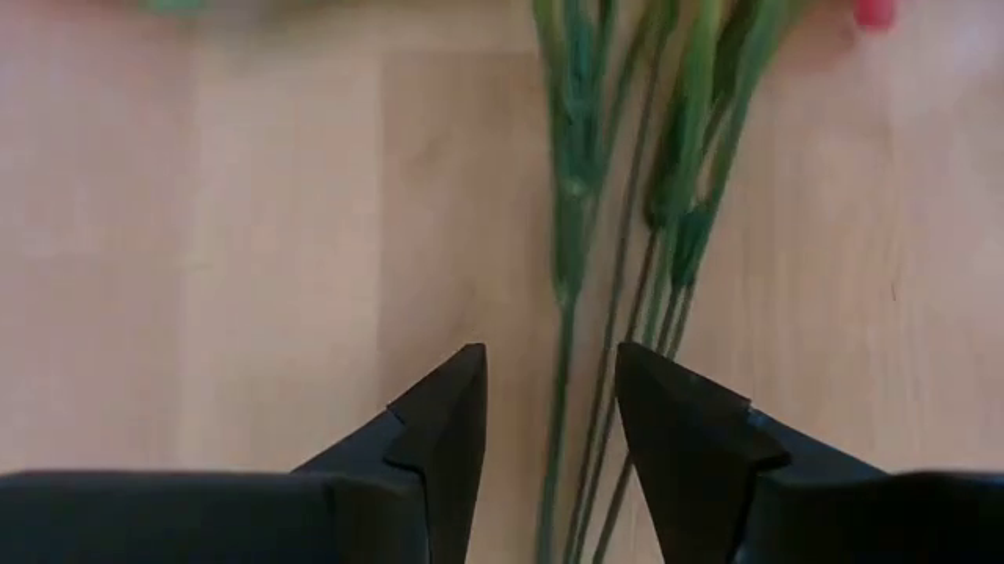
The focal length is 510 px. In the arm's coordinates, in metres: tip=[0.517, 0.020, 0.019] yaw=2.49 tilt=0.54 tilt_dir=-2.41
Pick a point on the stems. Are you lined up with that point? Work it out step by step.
Stems: at (565, 342)
Going straight down, the gripper lands at: (542, 376)
Offset right in the image ~ 0.005 m
Offset up in the image ~ 0.008 m
Image right, in the arm's axes = (cos(yaw), sin(yaw)) = (cos(2.49), sin(2.49)) = (-0.795, 0.606)
Image up, in the arm's axes = (-sin(yaw), cos(yaw)) = (-0.606, -0.795)
Move = offset right * image right + offset up * image up = 0.005 * (-0.795, 0.606) + 0.008 * (-0.606, -0.795) = (-0.009, -0.003) m
New position = tip + move = (0.517, 0.020) + (-0.009, -0.003) = (0.508, 0.017) m
Length of the move = sqrt((-0.009)**2 + (-0.003)**2) = 0.009 m
Lined up (within 0.02 m)? 0.009 < 0.02, so yes
